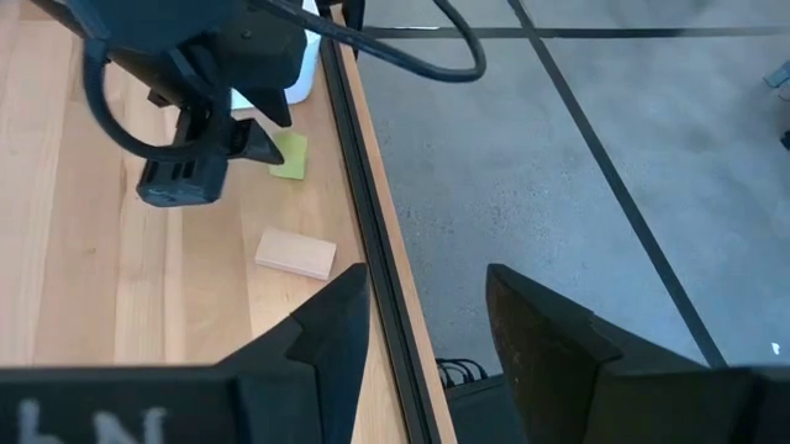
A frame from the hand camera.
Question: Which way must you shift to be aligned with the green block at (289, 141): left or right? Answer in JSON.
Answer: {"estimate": "left"}

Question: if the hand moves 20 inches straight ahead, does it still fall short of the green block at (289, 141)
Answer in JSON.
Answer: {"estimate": false}

